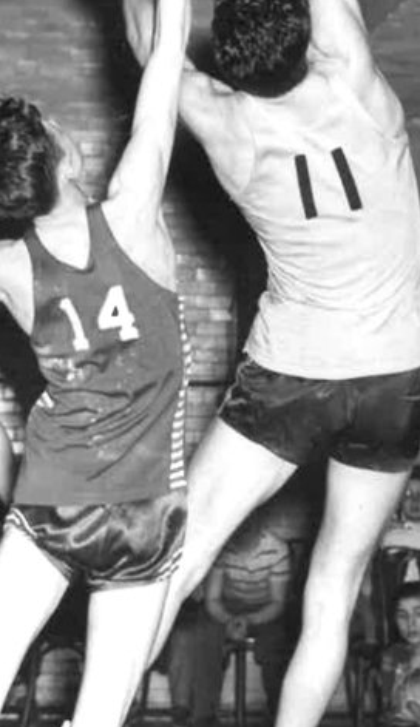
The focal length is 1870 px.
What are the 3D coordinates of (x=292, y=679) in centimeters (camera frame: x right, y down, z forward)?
(26, 100, 599)

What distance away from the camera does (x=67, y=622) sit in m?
11.9

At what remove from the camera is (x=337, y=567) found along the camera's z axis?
589 cm

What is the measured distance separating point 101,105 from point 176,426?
7.55 m

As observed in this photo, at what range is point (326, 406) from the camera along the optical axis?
224 inches

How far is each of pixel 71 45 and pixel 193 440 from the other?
280cm

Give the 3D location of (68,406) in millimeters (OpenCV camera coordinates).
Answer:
(-391, 119, 5173)

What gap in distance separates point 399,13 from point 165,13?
16.4 ft

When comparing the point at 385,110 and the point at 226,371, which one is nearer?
the point at 385,110

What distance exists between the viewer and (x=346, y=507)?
582 cm

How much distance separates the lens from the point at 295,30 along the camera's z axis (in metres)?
5.20

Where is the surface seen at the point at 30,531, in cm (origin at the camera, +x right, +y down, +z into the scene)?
(-49, 46, 514)

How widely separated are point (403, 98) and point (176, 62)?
730 cm

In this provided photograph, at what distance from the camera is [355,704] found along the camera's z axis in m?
11.6

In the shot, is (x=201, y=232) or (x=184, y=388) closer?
(x=184, y=388)

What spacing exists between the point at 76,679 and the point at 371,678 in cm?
221

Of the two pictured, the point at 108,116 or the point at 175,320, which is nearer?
the point at 175,320

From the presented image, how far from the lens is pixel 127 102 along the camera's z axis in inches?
498

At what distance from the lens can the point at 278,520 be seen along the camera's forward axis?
42.0ft

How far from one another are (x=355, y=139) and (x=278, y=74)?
35 centimetres

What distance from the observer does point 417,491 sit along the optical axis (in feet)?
39.5
